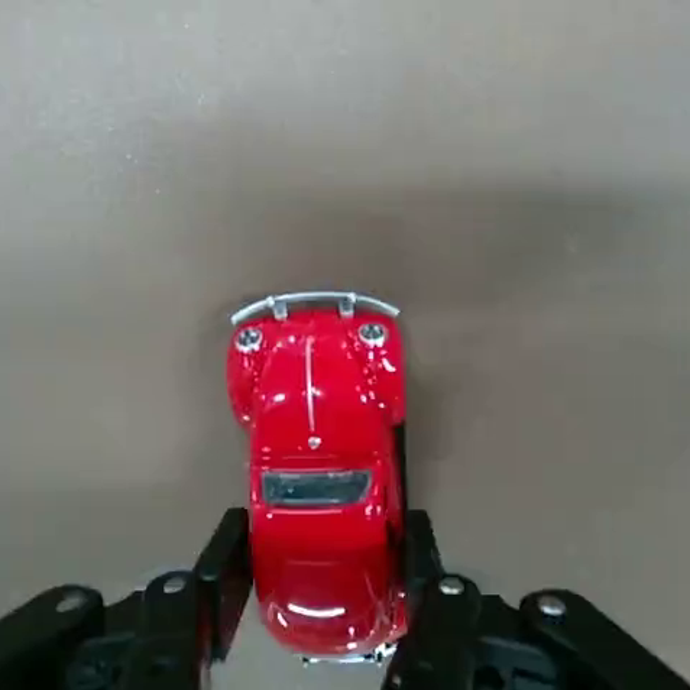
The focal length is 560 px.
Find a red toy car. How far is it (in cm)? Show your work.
Position in the image: (317, 479)
Edges: (314, 292), (320, 658)
Apparent size = sqrt((320 - 314)^2 + (658 - 292)^2) = 366 px
Physical size ≈ 9.2 cm
Distance = focal length * physical size / apparent size = 560 * 9.2 / 366 = 14.1 cm
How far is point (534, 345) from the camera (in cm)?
15.3
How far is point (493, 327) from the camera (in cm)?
15.2
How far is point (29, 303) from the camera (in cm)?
15.5
